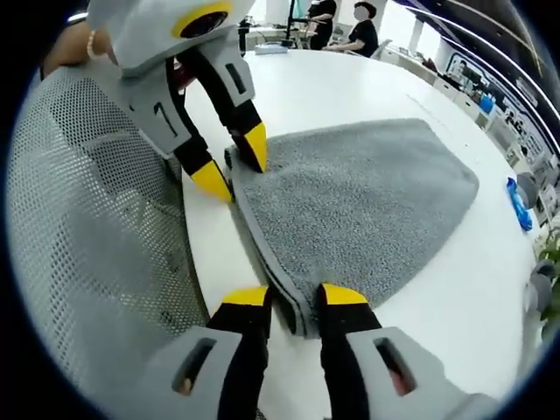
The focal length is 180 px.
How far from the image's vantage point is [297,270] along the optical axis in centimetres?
12.0

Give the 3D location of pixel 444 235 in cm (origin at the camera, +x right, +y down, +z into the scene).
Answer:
(16.1, 3.3, 14.1)

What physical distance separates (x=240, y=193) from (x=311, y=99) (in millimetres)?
223

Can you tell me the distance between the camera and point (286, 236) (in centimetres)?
13.4

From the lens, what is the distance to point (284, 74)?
0.34 meters

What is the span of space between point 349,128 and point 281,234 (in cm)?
15.8

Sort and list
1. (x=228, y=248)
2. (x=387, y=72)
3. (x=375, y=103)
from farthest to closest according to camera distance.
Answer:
(x=387, y=72)
(x=375, y=103)
(x=228, y=248)

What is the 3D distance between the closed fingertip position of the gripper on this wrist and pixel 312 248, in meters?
0.03

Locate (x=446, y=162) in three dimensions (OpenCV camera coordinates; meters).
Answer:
(0.238, -0.064, 0.200)

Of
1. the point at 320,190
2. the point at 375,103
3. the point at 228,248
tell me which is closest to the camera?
the point at 228,248

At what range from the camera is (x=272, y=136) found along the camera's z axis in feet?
0.69

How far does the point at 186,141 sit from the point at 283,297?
0.415 feet

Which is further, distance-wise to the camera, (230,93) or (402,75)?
(402,75)

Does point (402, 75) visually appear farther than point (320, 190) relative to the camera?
Yes

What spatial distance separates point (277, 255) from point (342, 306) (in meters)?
0.06

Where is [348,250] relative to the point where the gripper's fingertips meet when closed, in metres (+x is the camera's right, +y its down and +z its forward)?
(0.033, -0.021, 0.003)

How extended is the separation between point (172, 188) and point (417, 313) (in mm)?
255

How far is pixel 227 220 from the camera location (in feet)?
0.48

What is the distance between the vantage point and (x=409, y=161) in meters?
0.19

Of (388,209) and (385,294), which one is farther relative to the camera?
(388,209)

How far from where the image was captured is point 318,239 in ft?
0.44

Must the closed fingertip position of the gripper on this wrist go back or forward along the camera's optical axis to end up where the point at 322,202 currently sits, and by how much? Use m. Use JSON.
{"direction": "forward", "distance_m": 0.023}

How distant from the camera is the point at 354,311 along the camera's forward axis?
0.07m

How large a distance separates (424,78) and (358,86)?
3457 mm

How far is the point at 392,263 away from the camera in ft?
0.41

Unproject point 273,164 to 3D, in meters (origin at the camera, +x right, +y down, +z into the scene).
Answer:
(-0.015, -0.037, 0.169)

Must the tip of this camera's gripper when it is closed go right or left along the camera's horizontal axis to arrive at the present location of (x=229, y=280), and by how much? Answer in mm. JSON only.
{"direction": "left", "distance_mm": 55}
